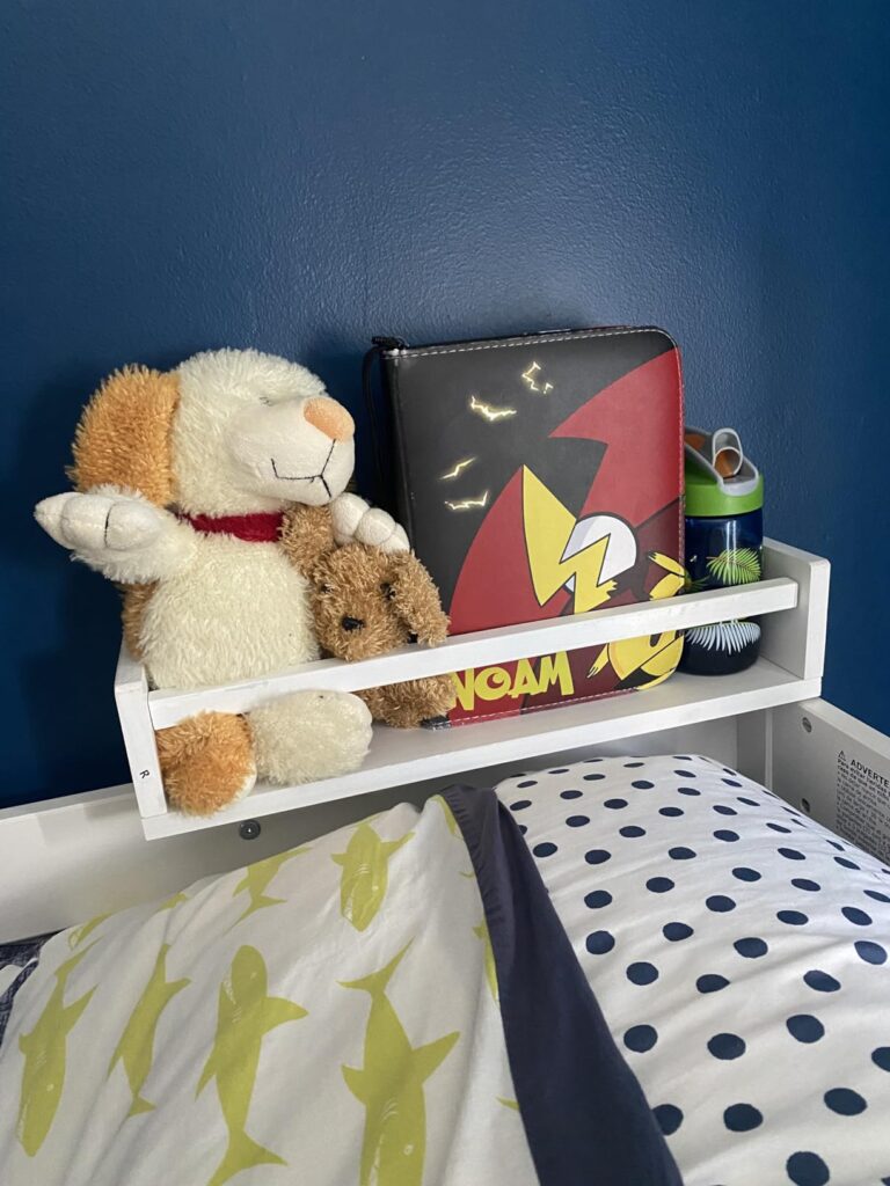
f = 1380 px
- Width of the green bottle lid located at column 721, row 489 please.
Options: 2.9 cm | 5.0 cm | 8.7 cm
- 5.0 cm
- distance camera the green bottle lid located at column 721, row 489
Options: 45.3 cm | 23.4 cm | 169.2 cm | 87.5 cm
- 87.5 cm
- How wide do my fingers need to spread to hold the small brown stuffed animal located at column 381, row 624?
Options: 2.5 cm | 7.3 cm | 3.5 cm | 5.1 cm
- 7.3 cm
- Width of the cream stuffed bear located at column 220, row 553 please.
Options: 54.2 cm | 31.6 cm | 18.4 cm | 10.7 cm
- 18.4 cm
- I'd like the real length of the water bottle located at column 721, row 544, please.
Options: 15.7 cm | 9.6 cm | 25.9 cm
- 15.7 cm
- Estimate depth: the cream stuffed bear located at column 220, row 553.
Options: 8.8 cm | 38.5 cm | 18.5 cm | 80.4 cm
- 80.4 cm
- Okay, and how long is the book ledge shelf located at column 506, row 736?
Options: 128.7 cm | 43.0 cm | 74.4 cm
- 43.0 cm
